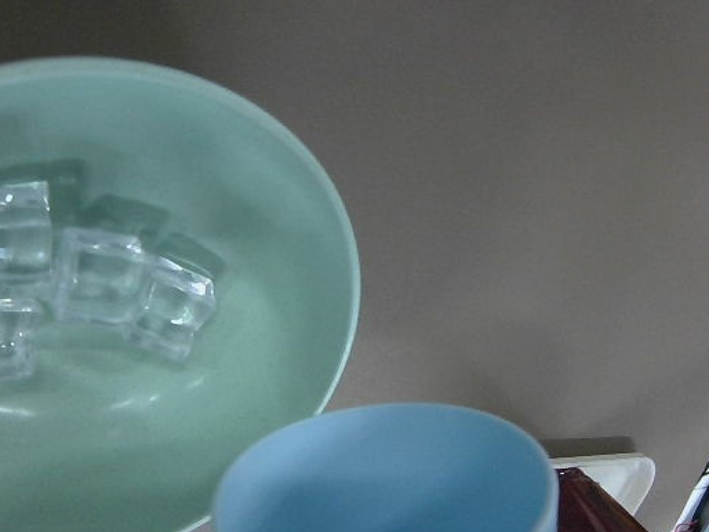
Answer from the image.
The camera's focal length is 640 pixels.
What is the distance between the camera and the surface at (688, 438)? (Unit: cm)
It's roughly 49.3 centimetres from the lens.
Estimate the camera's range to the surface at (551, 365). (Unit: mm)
About 351 millimetres from the camera.
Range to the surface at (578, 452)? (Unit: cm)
Looks like 41.2 centimetres.
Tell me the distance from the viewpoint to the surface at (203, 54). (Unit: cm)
Estimated at 18.8 centimetres.
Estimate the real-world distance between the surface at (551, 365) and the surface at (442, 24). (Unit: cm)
Roughly 20.3 centimetres.
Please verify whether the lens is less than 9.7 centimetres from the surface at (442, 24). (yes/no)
No.
